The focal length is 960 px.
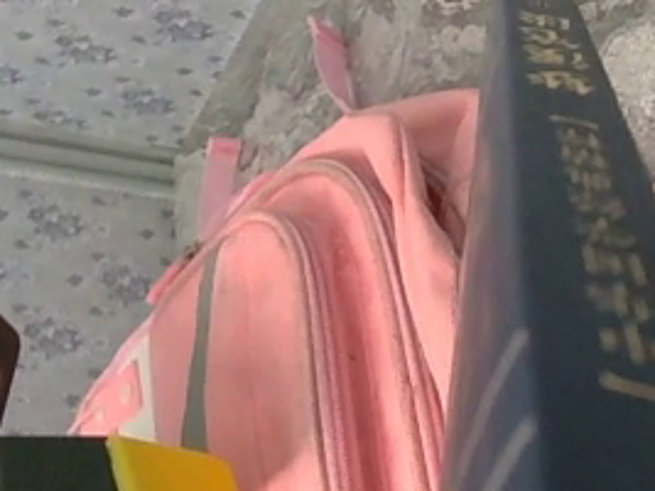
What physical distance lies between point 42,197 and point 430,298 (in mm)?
719

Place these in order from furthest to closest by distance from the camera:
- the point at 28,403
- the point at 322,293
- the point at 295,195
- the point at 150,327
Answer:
the point at 28,403
the point at 150,327
the point at 295,195
the point at 322,293

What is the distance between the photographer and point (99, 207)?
0.964 metres

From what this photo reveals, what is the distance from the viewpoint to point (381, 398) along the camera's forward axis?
1.028 feet

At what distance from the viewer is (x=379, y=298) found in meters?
0.324

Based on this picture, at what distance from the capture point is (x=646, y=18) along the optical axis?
33.4 centimetres

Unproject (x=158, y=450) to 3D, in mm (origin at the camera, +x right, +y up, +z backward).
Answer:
(-49, -61, -292)

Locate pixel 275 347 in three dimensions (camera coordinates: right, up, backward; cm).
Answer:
(-1.7, -3.6, -34.0)

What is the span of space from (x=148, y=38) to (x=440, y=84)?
1.408ft

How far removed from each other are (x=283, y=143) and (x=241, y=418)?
0.358 metres

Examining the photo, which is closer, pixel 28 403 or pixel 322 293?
pixel 322 293

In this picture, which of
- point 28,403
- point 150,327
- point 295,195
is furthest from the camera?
point 28,403

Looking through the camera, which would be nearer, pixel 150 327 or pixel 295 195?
pixel 295 195

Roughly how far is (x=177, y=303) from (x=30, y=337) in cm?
50.2

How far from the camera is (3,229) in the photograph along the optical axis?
0.918 meters

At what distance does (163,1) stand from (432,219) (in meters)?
0.551

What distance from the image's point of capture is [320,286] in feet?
1.113

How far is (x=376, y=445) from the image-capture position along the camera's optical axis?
0.308 meters

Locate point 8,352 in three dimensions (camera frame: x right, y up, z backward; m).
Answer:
(-0.111, -0.039, -0.360)

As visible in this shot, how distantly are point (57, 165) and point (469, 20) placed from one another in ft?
1.948

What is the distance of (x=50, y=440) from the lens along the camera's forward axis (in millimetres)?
287

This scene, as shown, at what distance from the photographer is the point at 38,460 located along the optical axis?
0.284 meters

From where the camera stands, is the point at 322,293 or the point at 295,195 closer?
the point at 322,293
